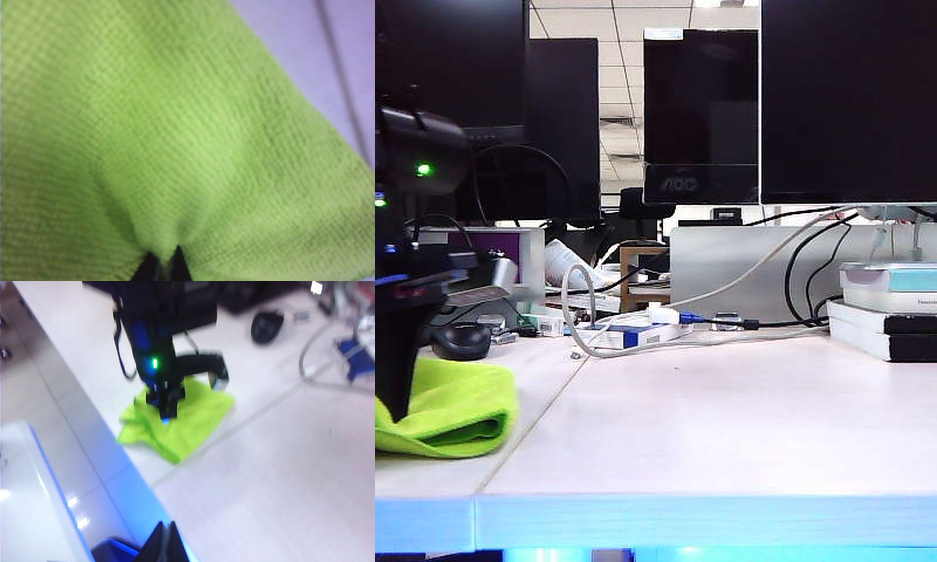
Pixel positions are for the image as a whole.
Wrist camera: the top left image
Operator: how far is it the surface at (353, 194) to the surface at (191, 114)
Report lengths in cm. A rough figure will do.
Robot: 7 cm
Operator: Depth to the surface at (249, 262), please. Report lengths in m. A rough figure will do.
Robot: 0.10 m
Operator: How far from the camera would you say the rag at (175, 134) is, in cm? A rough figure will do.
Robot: 9 cm
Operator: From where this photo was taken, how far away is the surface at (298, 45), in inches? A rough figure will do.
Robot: 3 in
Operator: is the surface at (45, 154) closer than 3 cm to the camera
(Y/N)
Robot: N
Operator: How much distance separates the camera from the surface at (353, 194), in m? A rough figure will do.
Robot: 0.11 m
